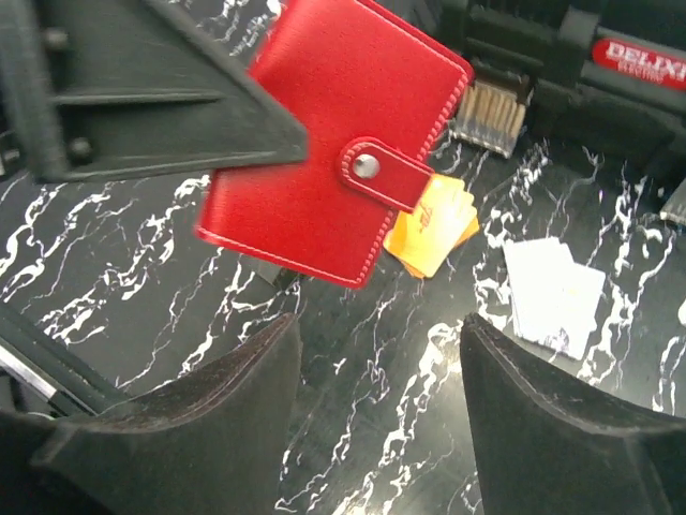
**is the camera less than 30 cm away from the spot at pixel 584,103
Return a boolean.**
False

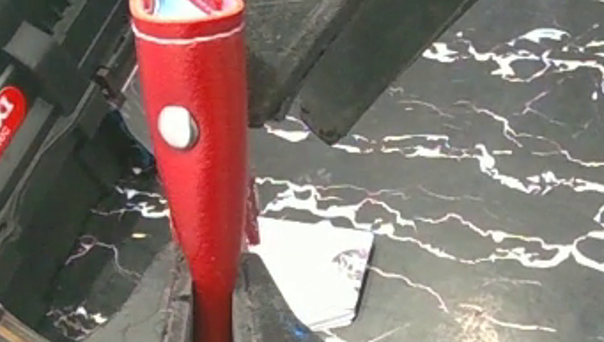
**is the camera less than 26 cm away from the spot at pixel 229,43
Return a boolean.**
True

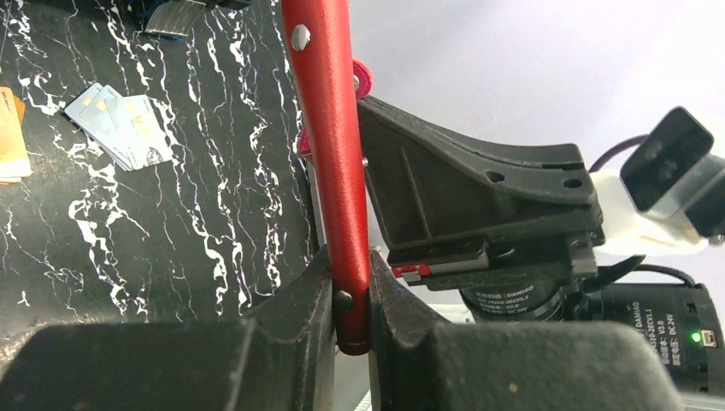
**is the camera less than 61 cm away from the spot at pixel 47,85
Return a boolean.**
True

